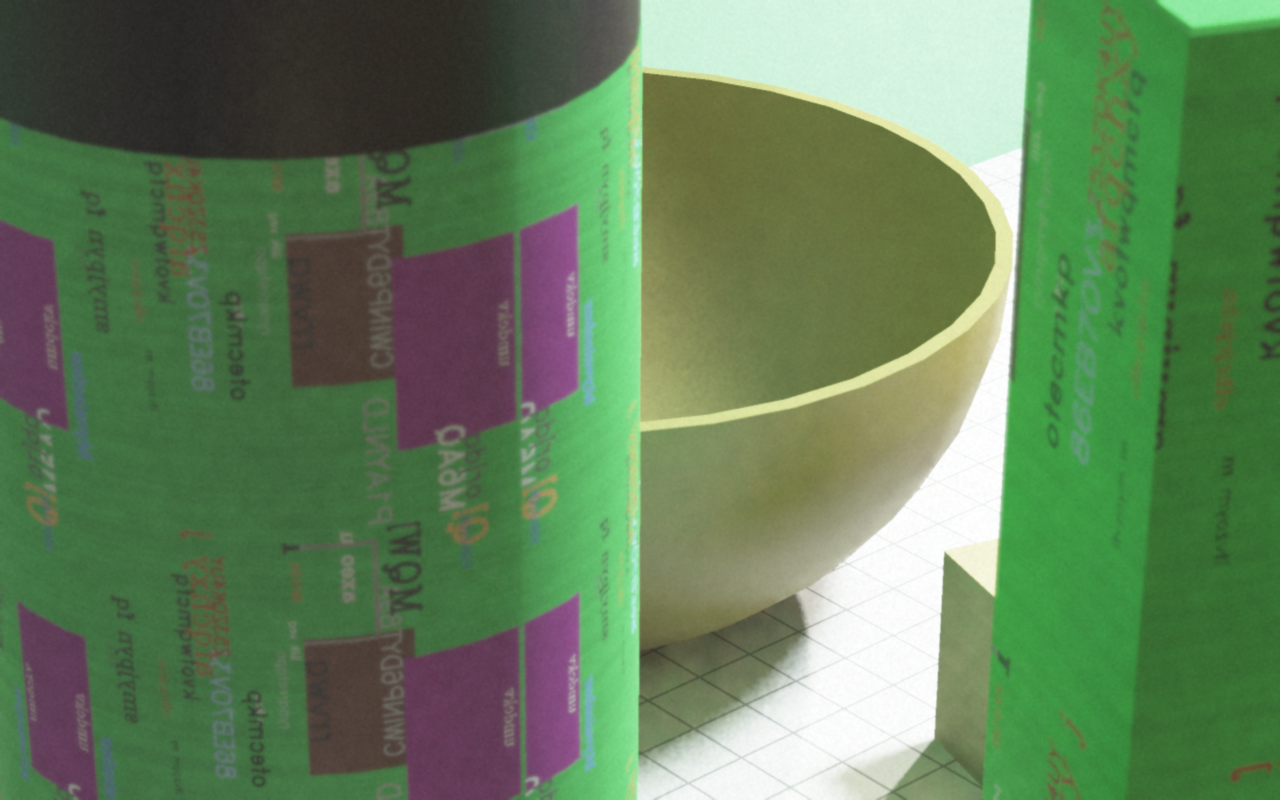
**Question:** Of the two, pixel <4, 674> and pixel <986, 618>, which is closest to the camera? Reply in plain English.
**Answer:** The closer one is pixel <4, 674>.

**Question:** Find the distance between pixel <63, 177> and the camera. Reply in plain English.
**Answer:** 38.8 centimeters.

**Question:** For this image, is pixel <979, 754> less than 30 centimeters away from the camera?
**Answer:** no

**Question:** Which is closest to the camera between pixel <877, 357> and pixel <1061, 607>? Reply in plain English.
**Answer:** Pretty sure it's pixel <1061, 607>.

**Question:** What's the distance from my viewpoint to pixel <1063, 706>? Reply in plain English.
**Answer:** Roughly 40.1 centimeters from the viewpoint.

